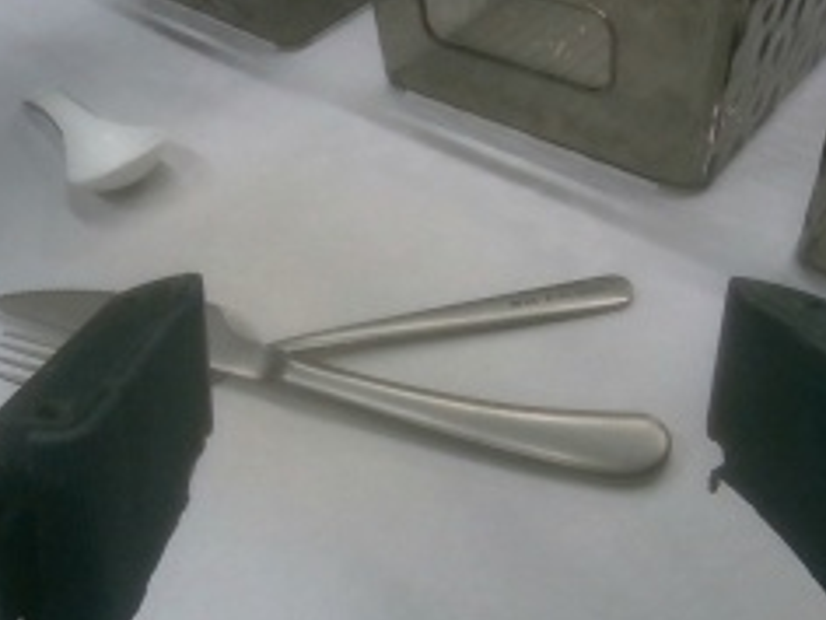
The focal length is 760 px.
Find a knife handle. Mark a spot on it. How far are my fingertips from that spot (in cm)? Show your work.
Where the fingertips would meet: pixel (451, 314), depth ≈ 11.2 cm
Knife handle: pixel (600, 443), depth ≈ 19.8 cm
Ahead = object depth − fingertip depth = 19.8 − 11.2 = 8.6 cm
Right of the fingertips ≈ 4.6 cm
Down from the fingertips ≈ 3.8 cm
Straight-line distance = √(ahead² + right² + down²) = √(8.6² + 4.6² + 3.8²) = 10.5 cm
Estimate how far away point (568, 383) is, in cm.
21.7
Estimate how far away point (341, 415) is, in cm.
22.1
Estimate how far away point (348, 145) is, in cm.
31.5
